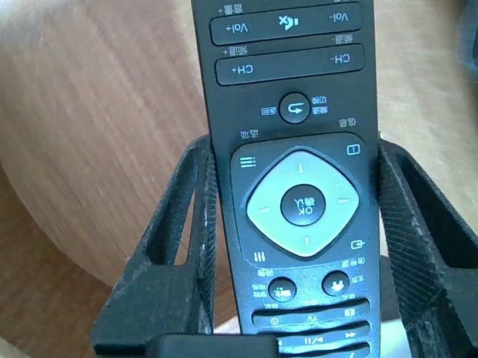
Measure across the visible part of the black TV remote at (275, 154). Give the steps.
Actual span ≈ 4.8 cm
Edges: (214, 157), (376, 151)
Apparent span = sqrt((376 - 214)^2 + (157 - 151)^2) = 162 px
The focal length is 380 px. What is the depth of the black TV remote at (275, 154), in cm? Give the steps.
Depth = focal length * actual span / apparent span = 380 * 4.8 / 162 = 11.3 cm
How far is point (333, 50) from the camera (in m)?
0.108
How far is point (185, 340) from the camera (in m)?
0.061
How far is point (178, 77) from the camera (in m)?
0.289
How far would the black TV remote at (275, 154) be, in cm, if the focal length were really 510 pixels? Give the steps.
Depth = focal length * actual span / apparent span = 510 * 4.8 / 162 = 15.1 cm
